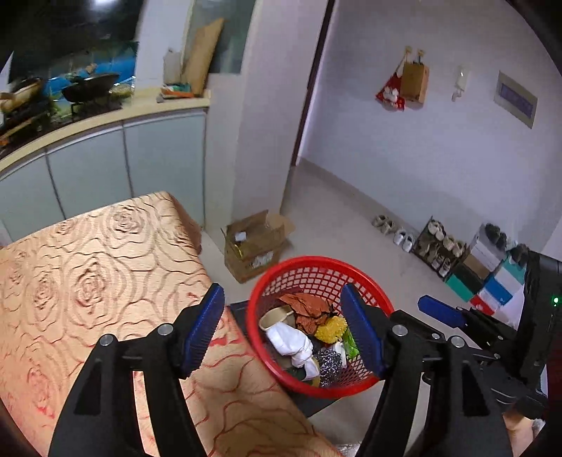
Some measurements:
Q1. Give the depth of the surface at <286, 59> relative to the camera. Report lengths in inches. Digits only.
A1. 24.3

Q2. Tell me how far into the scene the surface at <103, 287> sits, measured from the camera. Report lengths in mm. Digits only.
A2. 201

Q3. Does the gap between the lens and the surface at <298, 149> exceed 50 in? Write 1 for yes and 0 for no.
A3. 1

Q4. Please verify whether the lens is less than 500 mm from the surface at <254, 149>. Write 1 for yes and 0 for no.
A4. 0

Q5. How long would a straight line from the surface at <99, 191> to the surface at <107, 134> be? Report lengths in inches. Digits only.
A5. 9.7

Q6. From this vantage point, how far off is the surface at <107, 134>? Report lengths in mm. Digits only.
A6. 569

